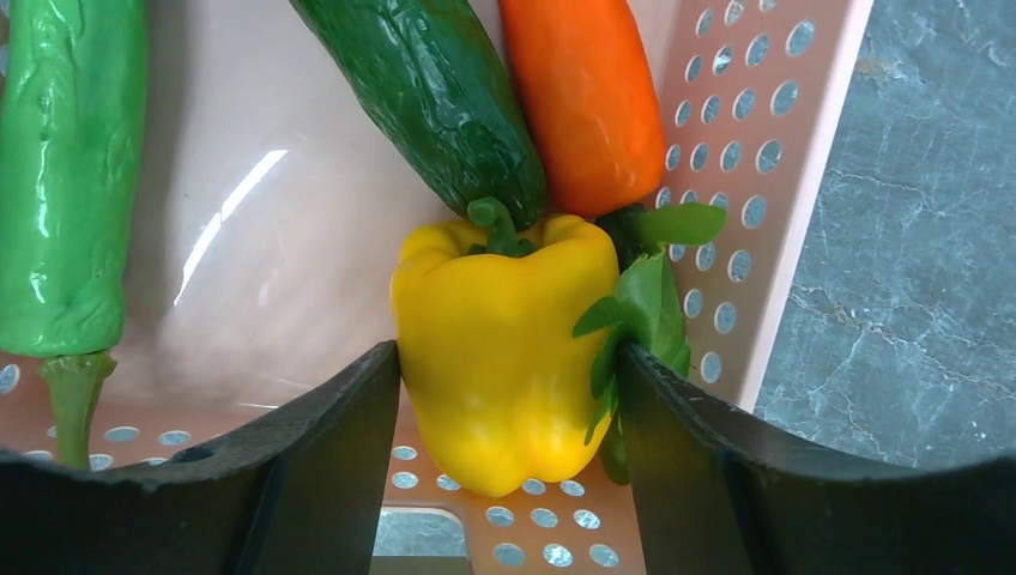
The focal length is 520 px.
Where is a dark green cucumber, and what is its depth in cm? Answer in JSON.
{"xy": [431, 102], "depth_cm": 13.9}
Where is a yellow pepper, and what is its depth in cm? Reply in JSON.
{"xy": [497, 347], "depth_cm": 12.9}
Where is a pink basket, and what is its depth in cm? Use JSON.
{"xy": [743, 180], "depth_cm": 14.2}
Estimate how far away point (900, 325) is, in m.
0.245
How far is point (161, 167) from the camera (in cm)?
16.5
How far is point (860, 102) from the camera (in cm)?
21.5
